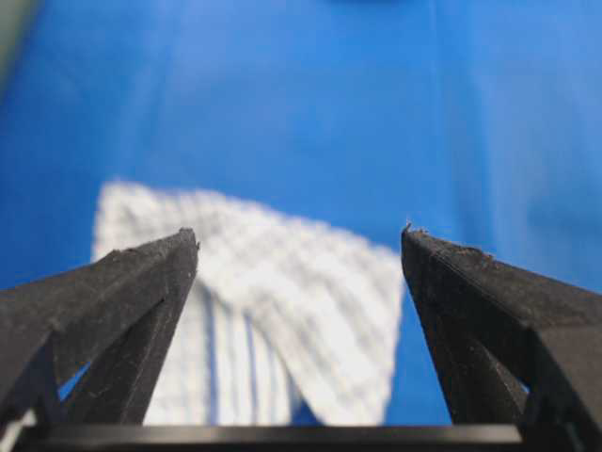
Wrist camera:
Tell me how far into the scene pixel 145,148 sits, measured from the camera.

Somewhere near 0.535 m.

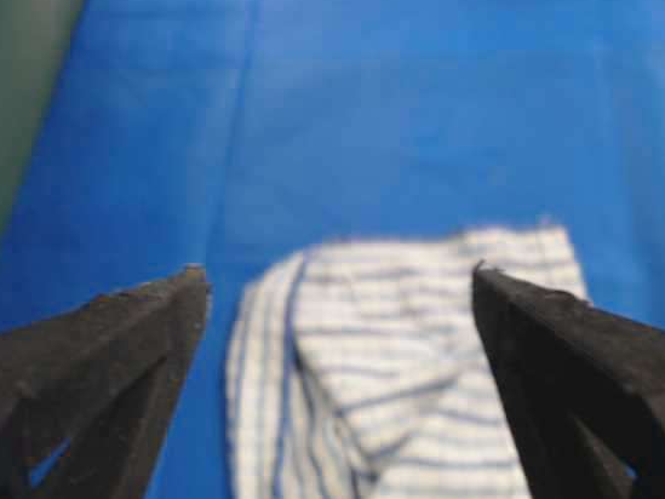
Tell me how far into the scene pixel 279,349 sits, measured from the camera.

Somewhere near 0.463 m.

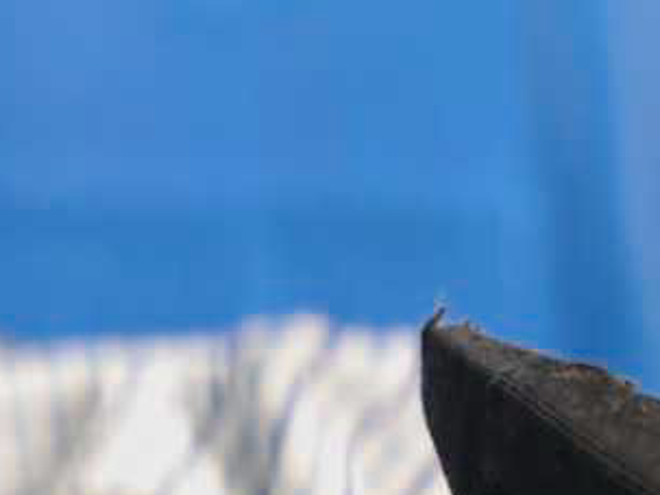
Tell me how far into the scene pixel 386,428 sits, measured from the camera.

Somewhere near 0.442 m.

